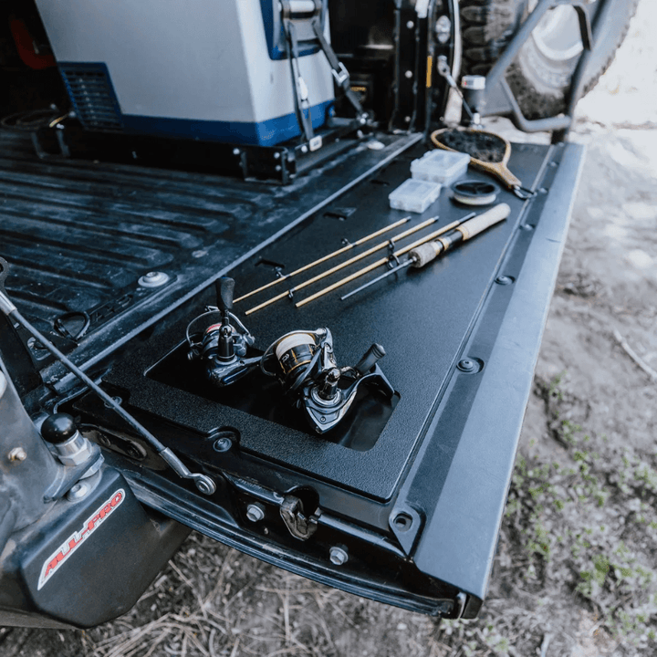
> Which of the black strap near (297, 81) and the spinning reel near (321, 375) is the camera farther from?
The black strap.
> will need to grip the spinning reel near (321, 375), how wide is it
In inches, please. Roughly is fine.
4 in.
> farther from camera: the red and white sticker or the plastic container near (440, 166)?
The plastic container.
